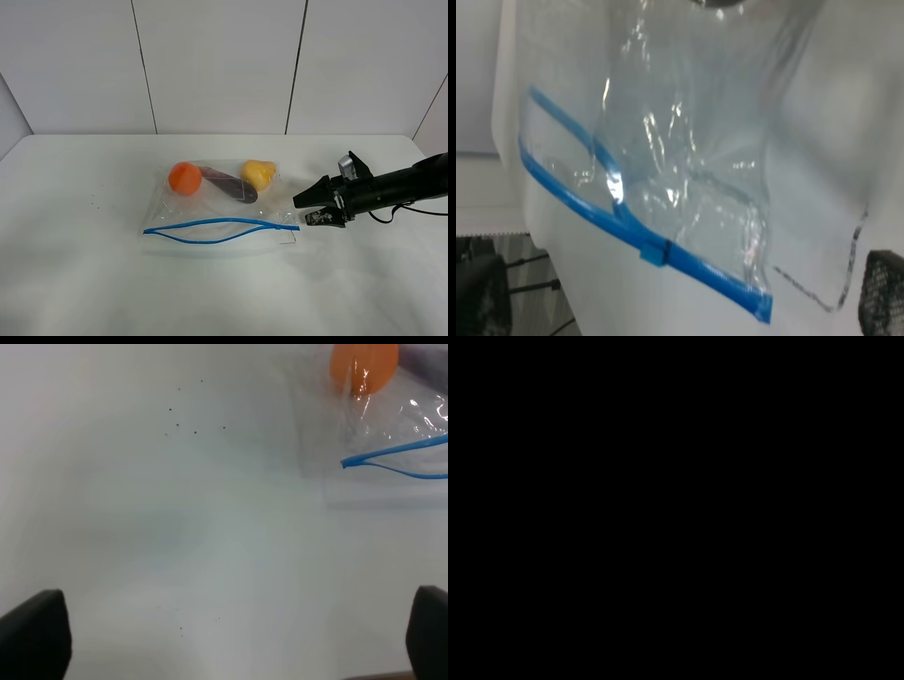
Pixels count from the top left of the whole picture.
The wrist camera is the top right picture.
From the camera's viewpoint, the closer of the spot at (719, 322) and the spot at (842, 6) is the spot at (842, 6).
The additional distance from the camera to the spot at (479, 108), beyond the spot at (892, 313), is 78 cm.
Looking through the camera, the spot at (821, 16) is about 17 cm away.
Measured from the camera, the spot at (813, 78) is 18 cm away.
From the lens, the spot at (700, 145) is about 24 cm away.
